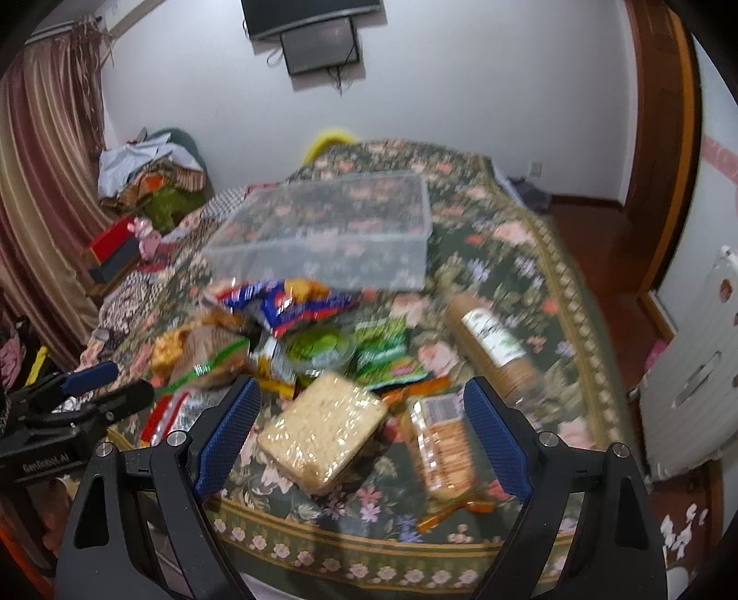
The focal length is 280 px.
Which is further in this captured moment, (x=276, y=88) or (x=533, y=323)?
(x=276, y=88)

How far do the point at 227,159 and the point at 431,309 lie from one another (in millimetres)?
1828

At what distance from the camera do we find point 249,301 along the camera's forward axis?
224 millimetres

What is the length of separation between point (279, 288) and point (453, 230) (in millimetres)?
248

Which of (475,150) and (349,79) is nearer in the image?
(349,79)

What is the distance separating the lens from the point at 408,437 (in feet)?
0.59

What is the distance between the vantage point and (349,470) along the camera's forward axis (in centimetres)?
17.4

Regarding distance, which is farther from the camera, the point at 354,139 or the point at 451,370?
the point at 354,139

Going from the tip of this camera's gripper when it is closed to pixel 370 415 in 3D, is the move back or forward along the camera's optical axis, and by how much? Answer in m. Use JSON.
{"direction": "forward", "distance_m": 0.039}

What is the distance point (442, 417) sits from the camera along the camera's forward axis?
174mm

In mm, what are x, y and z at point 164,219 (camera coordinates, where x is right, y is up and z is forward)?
(-1139, 506, 1320)

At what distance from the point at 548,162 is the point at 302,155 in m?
1.57

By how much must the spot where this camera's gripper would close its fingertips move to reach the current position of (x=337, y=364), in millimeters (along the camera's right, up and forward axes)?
(-18, -5, 71)

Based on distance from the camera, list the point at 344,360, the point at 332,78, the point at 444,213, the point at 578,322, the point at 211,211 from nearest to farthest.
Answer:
the point at 344,360
the point at 578,322
the point at 444,213
the point at 211,211
the point at 332,78

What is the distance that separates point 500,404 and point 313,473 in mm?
112

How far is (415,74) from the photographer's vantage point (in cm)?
113.8

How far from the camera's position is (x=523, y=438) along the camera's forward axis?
0.07 m

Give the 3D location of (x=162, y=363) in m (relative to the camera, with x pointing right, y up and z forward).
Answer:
(-0.203, -0.058, 0.238)

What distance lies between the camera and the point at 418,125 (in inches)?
53.57

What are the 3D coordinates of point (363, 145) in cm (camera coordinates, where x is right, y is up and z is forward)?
(0.9, 49.3, 77.9)

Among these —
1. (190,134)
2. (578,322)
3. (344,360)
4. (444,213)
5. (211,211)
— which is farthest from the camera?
(190,134)

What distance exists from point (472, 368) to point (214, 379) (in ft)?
0.67

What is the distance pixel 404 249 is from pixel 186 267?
450mm

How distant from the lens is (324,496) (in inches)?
6.28

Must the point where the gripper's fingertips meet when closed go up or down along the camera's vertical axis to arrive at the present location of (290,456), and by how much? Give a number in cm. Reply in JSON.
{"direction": "down", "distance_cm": 5.2}

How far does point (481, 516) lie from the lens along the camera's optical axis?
0.13 metres

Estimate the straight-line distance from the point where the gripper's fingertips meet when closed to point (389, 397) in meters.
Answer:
0.08
